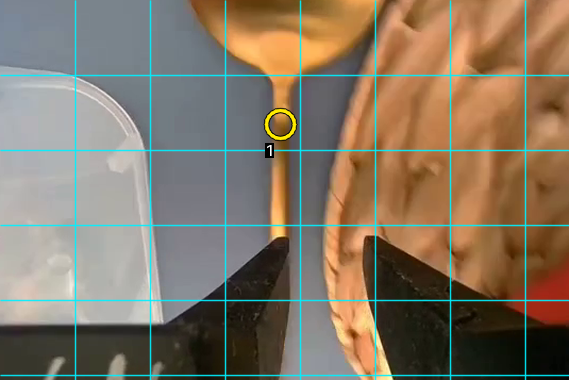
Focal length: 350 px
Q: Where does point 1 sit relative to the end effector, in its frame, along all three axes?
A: 1.5 cm left, 3.8 cm up, 1.4 cm forward
